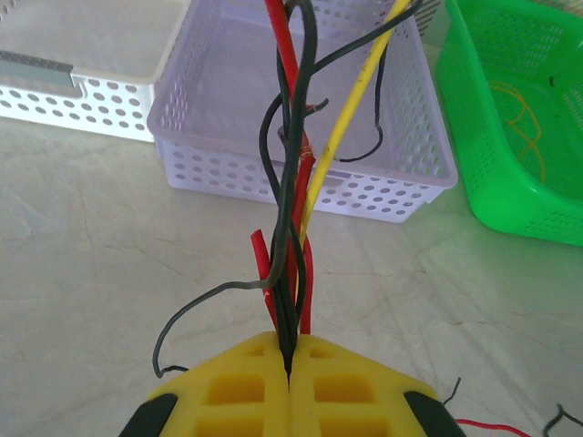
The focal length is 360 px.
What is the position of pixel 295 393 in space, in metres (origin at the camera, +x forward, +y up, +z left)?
(0.064, -0.031, -0.002)

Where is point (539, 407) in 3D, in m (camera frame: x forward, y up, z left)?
(0.294, -0.156, -0.210)

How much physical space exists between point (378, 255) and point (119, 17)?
0.429 meters

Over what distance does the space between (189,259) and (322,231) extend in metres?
0.126

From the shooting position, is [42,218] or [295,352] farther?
[42,218]

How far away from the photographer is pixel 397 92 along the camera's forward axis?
0.433 meters

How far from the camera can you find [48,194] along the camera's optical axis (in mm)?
306

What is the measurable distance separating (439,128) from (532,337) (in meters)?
0.211

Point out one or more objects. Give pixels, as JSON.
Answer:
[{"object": "cables", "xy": [291, 228]}]

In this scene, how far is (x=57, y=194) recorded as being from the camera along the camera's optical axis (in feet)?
1.011

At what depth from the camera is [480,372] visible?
29.9 centimetres

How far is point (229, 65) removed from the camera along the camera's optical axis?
0.443 meters

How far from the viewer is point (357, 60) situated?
505 millimetres

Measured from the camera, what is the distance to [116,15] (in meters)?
0.450

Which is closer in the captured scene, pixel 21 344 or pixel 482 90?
pixel 21 344

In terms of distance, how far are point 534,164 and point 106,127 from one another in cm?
50.7

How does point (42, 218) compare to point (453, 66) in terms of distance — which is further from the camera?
point (453, 66)

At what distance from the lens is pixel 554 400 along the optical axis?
29.9cm
